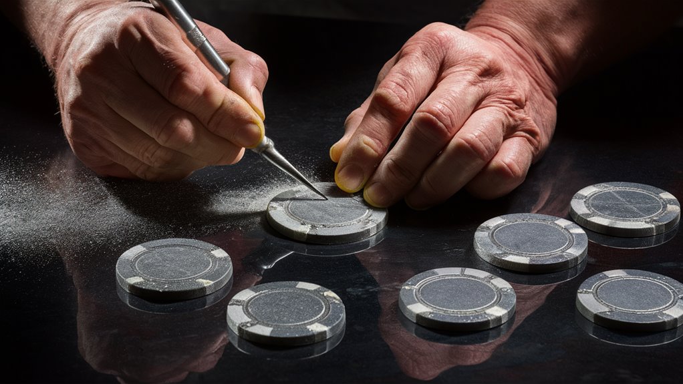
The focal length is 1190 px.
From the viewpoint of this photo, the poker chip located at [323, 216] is 39.4 cm away.
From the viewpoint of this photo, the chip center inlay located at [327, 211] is 39.8 cm away.
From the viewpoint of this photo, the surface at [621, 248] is 37.7 cm away.
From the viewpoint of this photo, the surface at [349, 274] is 36.2 cm away.
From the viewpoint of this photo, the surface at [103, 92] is 40.6 cm away.
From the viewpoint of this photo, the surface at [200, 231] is 39.1 cm away.
